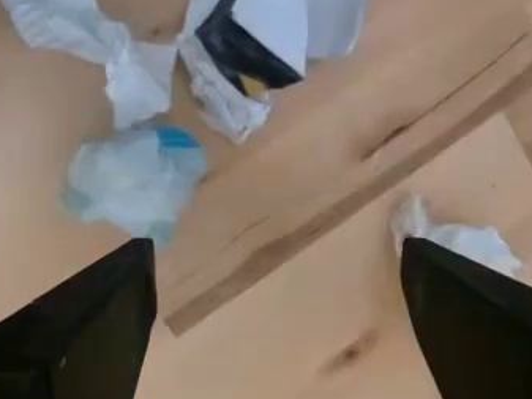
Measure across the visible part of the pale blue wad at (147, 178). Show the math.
True span ≈ 4.2 cm
Edge pixels: (74, 154), (193, 194)
Span in the image = √((193 - 74)² + (194 - 154)²) = 126 px
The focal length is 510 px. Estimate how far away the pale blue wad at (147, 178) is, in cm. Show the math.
Distance from the camera = focal length × true span / span in the image = 510 × 4.2 / 126 = 17.0 cm
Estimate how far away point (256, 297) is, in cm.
20.9
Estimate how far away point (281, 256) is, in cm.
20.9
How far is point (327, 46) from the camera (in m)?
0.181
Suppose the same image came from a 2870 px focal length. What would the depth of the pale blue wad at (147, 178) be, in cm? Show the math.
Distance from the camera = focal length × true span / span in the image = 2870 × 4.2 / 126 = 95.7 cm
